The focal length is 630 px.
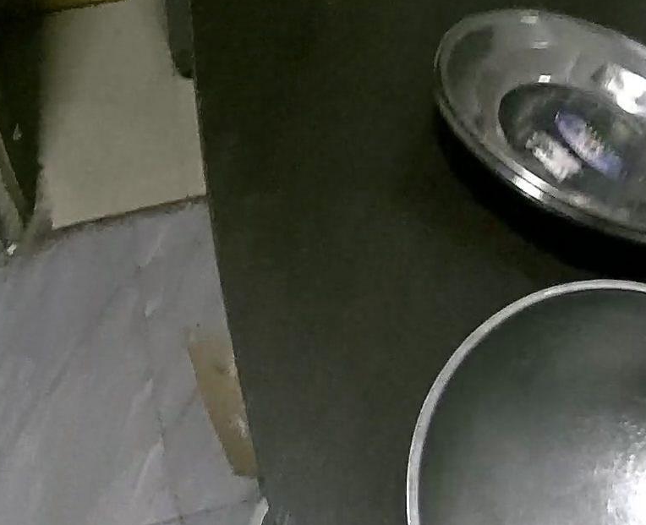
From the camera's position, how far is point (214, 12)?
1.149 ft

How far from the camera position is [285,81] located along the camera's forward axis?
0.312 metres

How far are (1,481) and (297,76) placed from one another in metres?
0.916

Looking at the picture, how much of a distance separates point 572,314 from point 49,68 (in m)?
1.664

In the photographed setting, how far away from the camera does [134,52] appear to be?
1.561 m

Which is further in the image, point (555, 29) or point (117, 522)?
point (117, 522)

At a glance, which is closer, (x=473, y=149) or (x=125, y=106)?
(x=473, y=149)

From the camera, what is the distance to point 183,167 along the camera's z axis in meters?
1.312

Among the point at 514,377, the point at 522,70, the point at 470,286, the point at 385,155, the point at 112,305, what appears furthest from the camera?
the point at 112,305

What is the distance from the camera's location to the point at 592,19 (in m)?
0.392

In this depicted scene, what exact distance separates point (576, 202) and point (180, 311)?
3.169 feet

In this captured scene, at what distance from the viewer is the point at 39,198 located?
1.255 m

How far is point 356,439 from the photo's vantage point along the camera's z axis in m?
0.203

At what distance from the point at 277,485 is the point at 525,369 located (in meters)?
0.086

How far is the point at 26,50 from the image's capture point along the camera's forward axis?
1.576 meters

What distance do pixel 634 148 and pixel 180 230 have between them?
40.79 inches

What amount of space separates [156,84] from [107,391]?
79.3 centimetres

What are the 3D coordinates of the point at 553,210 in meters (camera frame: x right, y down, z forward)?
(0.088, -0.022, 0.234)

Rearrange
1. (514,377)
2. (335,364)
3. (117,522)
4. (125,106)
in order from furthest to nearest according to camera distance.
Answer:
(125,106), (117,522), (335,364), (514,377)

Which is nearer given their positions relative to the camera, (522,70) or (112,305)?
(522,70)

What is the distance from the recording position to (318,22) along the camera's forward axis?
34.8 centimetres

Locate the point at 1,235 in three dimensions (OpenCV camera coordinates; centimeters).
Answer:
(-64.6, -8.5, 115.5)

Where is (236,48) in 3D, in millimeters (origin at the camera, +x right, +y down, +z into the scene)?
(-50, -116, 327)
